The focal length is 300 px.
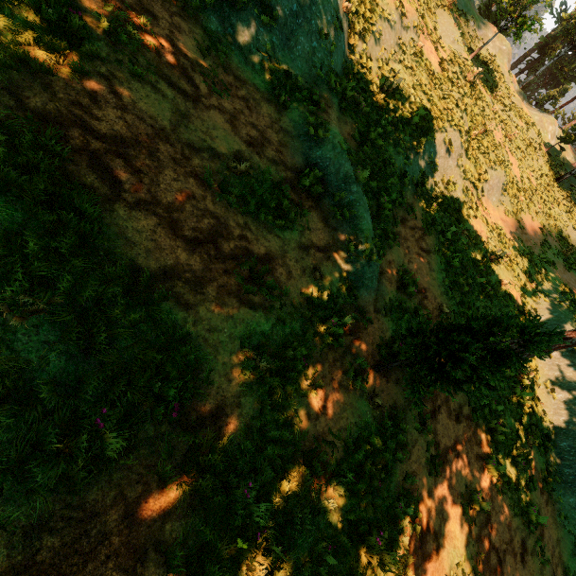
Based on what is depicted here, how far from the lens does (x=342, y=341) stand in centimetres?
690

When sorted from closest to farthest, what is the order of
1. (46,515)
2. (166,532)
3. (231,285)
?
(46,515) < (166,532) < (231,285)

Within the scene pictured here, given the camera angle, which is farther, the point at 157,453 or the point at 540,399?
the point at 540,399

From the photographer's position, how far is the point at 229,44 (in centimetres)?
728

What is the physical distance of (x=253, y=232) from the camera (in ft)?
19.8

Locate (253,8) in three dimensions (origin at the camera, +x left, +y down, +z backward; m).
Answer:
(0.85, -6.80, -7.45)

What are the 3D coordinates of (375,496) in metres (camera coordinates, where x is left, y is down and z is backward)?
(-1.76, 4.21, -6.03)

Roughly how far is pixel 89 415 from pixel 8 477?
0.73 meters

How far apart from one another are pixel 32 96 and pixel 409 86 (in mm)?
13362

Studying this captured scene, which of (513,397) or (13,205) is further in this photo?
(513,397)

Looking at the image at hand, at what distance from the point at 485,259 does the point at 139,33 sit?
44.7 ft

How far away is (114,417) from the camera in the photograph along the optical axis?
11.1 feet

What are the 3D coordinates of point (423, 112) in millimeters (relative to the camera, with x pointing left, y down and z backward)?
(-5246, -6812, -11698)

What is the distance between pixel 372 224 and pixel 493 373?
519 centimetres

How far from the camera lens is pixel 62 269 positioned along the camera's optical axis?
10.9ft

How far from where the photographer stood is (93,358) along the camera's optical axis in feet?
11.2

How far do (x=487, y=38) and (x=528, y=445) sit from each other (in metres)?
34.6

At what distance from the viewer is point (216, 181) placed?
5.73m

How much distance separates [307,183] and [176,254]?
405 centimetres

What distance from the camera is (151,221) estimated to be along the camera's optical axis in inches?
180

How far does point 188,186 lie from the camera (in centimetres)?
523

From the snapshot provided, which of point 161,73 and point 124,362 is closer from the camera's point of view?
point 124,362

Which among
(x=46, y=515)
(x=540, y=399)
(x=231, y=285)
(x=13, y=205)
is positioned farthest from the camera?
(x=540, y=399)
